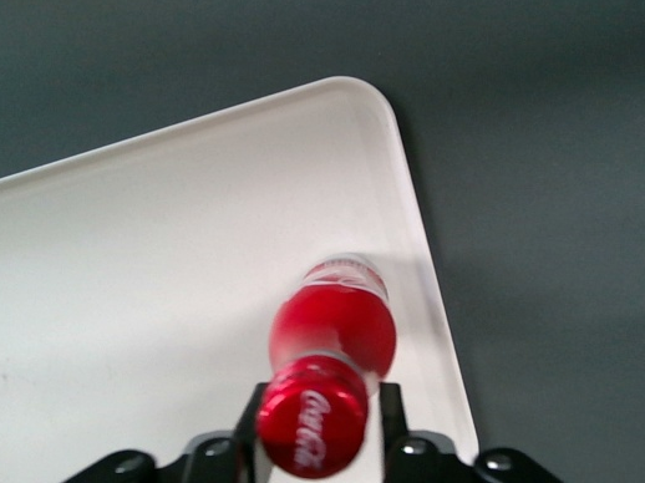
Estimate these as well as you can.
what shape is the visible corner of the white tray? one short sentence The tray's visible corner is rounded.
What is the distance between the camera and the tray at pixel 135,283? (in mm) 317 millimetres
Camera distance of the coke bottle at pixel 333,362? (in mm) 124 millimetres
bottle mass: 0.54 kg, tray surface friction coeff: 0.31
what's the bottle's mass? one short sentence The bottle's mass is 0.54 kg.
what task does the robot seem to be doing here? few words Picking up or placing a Coke bottle
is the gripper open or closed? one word Open
